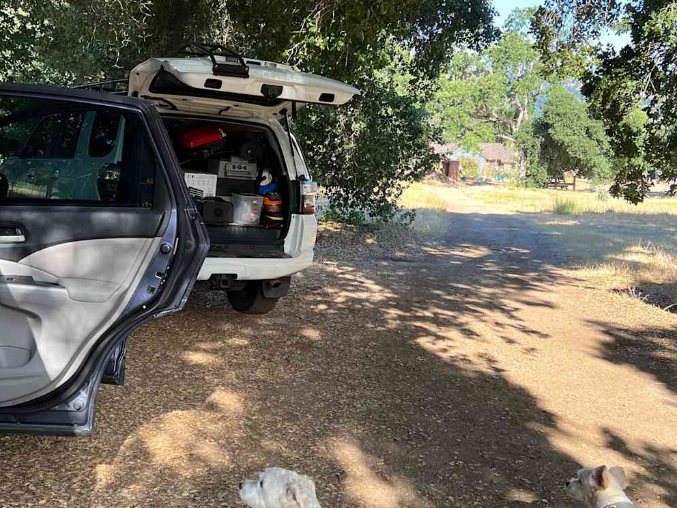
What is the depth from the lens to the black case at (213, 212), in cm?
681.6
